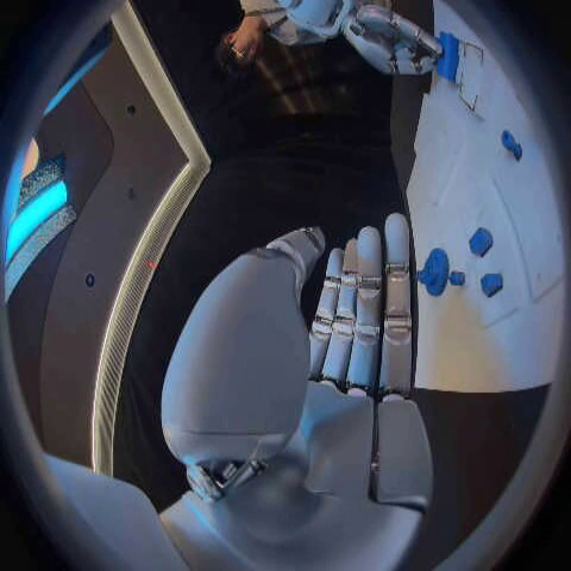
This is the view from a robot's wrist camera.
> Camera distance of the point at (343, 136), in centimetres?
93.9 centimetres
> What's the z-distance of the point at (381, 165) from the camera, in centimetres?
77.7 centimetres
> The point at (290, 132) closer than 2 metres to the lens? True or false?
true
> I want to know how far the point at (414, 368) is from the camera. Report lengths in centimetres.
23.5 centimetres
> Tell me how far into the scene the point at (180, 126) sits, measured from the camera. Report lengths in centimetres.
91.5 centimetres
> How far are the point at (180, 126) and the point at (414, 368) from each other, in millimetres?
1734 millimetres
